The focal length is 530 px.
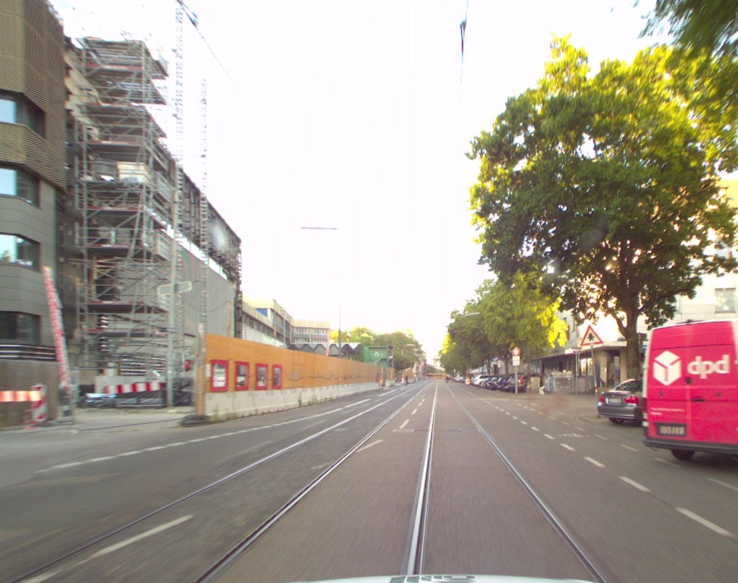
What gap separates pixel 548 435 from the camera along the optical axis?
12.2 metres

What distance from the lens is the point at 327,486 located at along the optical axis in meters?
6.81

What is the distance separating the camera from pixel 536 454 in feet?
30.4

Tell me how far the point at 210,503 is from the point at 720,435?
760 centimetres

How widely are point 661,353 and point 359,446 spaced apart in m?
6.09

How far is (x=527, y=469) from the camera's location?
306 inches

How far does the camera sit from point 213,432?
14.5 metres

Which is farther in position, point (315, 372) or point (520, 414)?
point (315, 372)

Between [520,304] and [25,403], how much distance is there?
31284 millimetres

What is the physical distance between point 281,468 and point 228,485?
1331mm

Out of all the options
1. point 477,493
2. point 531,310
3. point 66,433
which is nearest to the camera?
point 477,493

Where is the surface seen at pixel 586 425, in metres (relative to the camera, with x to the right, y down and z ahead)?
(6.57, 3.96, 14.81)

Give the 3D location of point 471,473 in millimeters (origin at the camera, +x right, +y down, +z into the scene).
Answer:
(1568, 2706, 7495)

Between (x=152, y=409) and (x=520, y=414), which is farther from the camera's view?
(x=152, y=409)

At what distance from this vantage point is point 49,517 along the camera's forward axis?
19.1 ft

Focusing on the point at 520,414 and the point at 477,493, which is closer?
the point at 477,493

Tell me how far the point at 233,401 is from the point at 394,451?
11383 millimetres

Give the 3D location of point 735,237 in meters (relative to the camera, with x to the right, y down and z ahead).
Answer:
(9.89, -1.45, 13.56)

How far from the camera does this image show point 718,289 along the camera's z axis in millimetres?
31006

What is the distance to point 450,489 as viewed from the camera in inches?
258

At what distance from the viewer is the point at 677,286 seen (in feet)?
55.2

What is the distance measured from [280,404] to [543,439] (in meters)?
15.5

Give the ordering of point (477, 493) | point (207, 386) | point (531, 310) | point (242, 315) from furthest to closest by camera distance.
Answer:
point (242, 315), point (531, 310), point (207, 386), point (477, 493)
